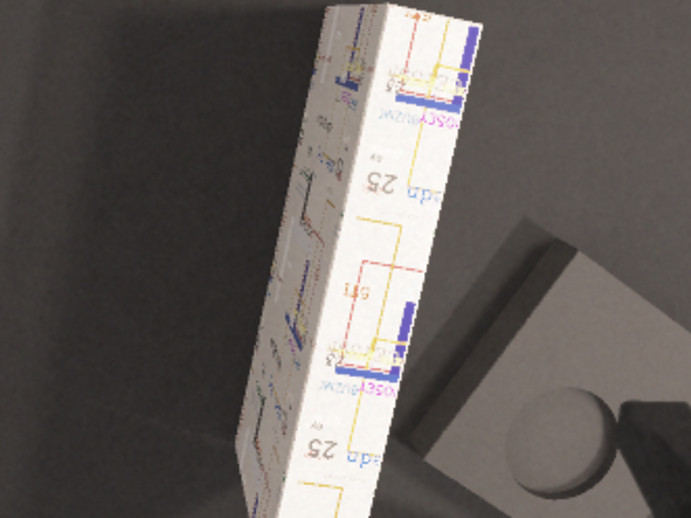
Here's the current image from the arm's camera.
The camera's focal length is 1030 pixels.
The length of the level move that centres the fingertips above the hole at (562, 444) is 202mm.
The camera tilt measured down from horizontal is 73 degrees.
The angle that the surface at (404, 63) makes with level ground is 0 degrees.
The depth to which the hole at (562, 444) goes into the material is 7mm.
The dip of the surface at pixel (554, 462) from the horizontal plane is 0 degrees.
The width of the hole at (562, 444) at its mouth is 52mm.
